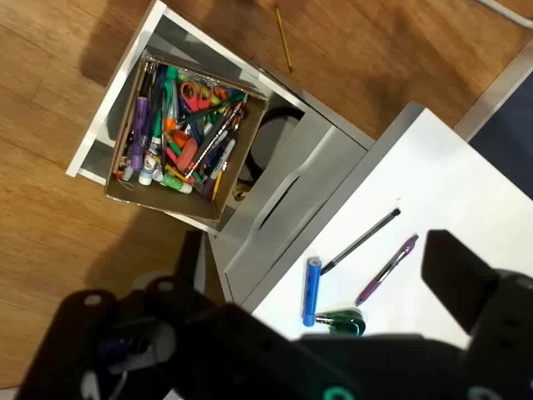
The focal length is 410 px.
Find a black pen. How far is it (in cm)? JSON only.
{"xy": [362, 240], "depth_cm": 56.5}
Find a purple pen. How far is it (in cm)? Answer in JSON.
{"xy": [386, 271], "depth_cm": 60.0}
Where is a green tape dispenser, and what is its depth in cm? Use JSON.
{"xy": [345, 321], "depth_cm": 62.1}
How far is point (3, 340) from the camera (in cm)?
144.3
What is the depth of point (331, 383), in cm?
7.2
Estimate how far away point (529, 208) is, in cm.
60.4
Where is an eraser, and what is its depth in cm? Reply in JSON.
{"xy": [187, 155], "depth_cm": 69.0}
